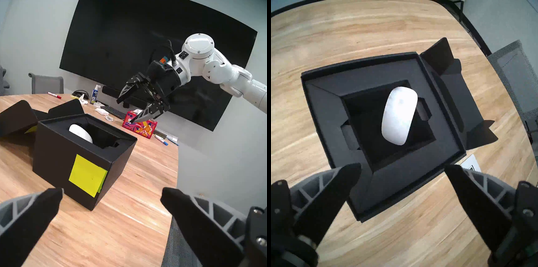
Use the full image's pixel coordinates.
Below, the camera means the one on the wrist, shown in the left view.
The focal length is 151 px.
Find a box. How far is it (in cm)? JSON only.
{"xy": [64, 161], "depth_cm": 36.5}
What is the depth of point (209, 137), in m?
1.370
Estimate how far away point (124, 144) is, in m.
0.434
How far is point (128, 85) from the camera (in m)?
0.441
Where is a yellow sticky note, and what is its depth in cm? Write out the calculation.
Location: (87, 179)
Endpoints: (72, 168), (102, 184)
Size in pixels = sqrt((102 - 72)**2 + (184 - 168)**2) = 34 px
Physical size ~ 8.3 cm
Distance from the camera = focal length * physical size / size in pixels = 151 * 8.3 / 34 = 36.9 cm
